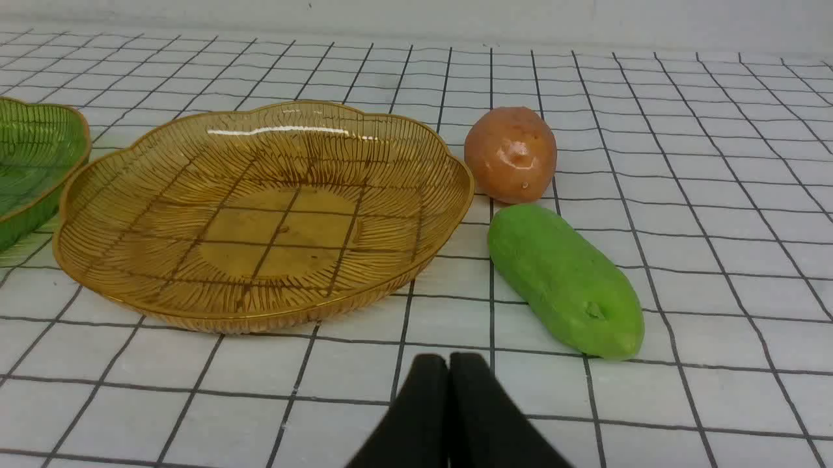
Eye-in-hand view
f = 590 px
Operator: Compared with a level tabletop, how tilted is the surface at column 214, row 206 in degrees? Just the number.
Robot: 2
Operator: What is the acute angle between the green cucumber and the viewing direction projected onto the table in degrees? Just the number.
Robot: 24
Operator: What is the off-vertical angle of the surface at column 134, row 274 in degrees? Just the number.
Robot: 69
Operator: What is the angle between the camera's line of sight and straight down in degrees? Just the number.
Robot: 55
